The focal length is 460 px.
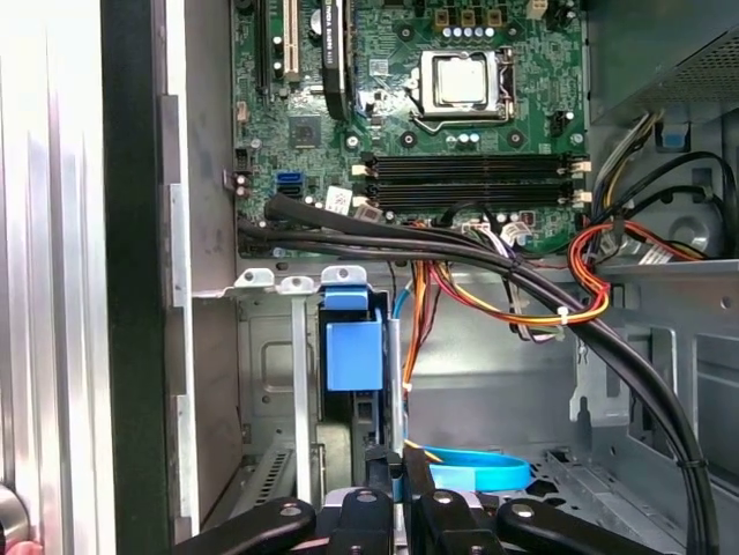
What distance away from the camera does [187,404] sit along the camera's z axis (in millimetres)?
165

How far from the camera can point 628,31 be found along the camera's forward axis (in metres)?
0.279

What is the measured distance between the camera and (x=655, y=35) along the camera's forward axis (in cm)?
25.5

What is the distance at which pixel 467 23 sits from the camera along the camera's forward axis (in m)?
0.312

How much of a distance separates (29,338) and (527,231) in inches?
14.11

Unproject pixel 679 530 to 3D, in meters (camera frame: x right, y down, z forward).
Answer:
(0.161, 0.128, 0.235)

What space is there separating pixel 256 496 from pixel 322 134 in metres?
0.231

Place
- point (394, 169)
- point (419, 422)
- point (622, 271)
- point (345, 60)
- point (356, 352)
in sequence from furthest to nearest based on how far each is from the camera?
point (419, 422) → point (394, 169) → point (622, 271) → point (345, 60) → point (356, 352)

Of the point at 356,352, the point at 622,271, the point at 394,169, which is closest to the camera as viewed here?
the point at 356,352

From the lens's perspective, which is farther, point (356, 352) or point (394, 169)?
point (394, 169)

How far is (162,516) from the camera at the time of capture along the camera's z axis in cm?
15.7

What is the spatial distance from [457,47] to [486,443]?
0.928 ft

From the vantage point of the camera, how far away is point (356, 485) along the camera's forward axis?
18.1 centimetres

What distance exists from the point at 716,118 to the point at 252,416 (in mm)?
402

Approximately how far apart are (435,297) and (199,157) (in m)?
0.183

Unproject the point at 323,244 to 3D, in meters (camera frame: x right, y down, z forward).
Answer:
(-0.025, -0.021, 0.248)

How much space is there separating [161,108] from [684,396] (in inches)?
10.63

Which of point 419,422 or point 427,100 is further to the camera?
point 419,422

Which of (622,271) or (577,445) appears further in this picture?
(577,445)

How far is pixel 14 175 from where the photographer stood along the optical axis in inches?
12.79

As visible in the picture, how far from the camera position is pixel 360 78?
315 mm

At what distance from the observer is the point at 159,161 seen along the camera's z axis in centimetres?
15.9

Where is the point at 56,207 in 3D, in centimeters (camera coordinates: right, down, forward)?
(-22.7, -5.5, 32.6)
